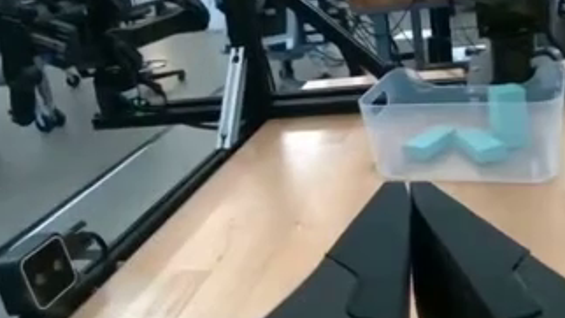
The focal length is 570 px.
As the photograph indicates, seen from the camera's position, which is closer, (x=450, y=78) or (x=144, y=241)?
(x=144, y=241)

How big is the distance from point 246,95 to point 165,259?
349 mm

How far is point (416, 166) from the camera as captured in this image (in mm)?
549

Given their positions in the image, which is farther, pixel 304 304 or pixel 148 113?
pixel 148 113

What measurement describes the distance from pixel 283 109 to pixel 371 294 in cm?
76.4

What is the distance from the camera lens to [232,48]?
803mm

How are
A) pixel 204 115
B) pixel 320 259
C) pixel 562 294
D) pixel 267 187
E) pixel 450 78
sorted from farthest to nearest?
1. pixel 204 115
2. pixel 450 78
3. pixel 267 187
4. pixel 320 259
5. pixel 562 294

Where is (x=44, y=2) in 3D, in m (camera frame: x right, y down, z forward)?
(-0.314, -0.210, 0.790)

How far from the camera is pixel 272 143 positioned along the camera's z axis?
2.417 feet

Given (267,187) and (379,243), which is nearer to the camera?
(379,243)

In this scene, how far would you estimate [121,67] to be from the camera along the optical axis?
0.878 meters

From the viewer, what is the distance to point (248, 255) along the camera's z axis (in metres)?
0.490

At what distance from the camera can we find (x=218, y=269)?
0.480 m

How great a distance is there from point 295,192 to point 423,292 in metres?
0.501

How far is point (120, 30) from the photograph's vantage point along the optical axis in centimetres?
87.9

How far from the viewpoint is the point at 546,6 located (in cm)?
52.0

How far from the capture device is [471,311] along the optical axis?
0.220 feet

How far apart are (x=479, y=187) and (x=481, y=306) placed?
48.0 centimetres

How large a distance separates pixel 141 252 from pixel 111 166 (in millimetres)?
2840

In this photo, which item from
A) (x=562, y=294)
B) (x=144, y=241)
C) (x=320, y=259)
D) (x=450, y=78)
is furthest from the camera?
(x=450, y=78)

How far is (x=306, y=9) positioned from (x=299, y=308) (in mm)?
718

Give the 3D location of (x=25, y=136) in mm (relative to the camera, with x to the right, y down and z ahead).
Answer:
(-1705, -167, 4085)

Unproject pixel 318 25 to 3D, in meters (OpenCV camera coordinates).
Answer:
(0.049, -0.179, 0.750)
